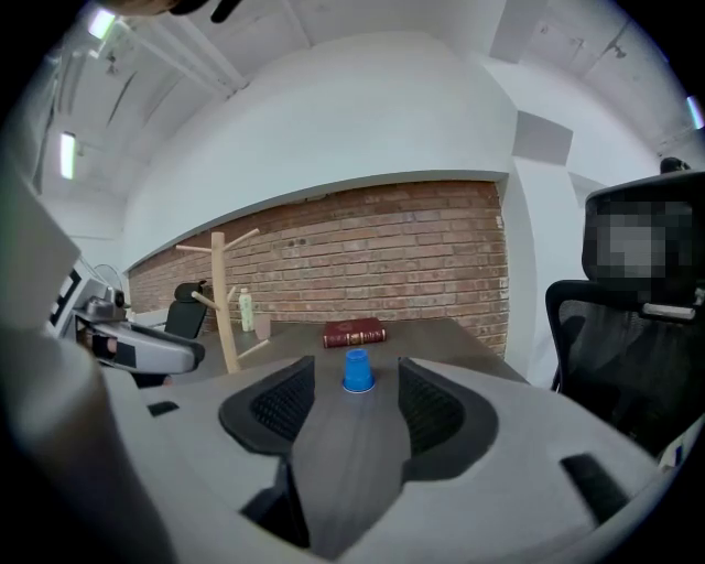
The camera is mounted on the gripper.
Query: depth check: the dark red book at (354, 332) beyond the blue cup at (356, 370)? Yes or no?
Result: yes
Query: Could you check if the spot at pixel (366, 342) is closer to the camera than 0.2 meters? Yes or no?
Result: no
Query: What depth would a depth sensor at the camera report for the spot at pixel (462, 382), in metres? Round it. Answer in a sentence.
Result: The depth is 0.06 meters.
